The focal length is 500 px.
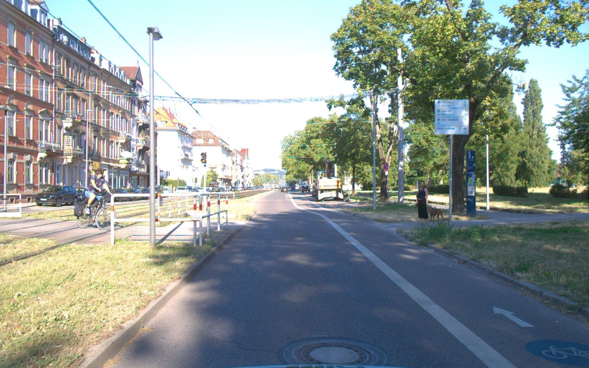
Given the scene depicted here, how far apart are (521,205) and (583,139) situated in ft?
14.9

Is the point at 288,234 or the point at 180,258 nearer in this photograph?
the point at 180,258

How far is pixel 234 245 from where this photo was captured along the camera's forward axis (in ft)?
41.2

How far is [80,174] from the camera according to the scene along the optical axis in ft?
183

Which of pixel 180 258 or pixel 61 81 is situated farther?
pixel 61 81

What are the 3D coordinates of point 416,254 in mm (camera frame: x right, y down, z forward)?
(2695, 1611, 11427)

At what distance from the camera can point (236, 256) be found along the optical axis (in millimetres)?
10729

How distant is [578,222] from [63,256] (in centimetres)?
1502

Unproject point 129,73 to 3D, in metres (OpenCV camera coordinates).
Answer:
(-26.50, -15.97, 77.29)

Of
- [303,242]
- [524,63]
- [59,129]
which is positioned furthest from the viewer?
[59,129]

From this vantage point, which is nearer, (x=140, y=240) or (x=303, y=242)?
(x=140, y=240)

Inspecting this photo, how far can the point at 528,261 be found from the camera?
29.9ft

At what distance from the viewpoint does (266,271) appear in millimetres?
8826

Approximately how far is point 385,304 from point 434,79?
16.6m

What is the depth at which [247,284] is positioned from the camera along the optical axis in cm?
773

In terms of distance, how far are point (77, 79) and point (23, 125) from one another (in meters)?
13.0

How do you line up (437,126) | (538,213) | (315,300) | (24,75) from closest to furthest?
1. (315,300)
2. (437,126)
3. (538,213)
4. (24,75)

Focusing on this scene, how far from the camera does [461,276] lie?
8742 millimetres

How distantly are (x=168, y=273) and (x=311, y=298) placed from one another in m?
2.33

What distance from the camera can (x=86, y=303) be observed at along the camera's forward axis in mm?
5517

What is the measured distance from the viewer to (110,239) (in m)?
12.7

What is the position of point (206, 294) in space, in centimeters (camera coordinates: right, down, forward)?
(-129, 151, 691)

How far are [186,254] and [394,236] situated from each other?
7787 millimetres
